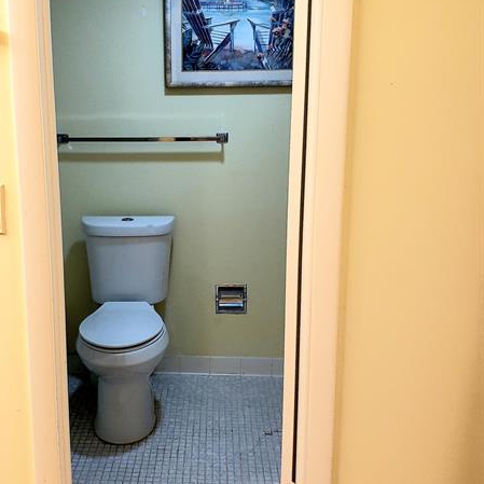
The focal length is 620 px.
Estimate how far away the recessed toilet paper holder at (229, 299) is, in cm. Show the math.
Endpoints: (215, 299), (247, 299)
Actual size ≈ 16.3 cm
Apparent size = 247 - 215 = 32 px
Distance from the camera = focal length * actual size / apparent size = 620 * 16.3 / 32 = 315.8 cm
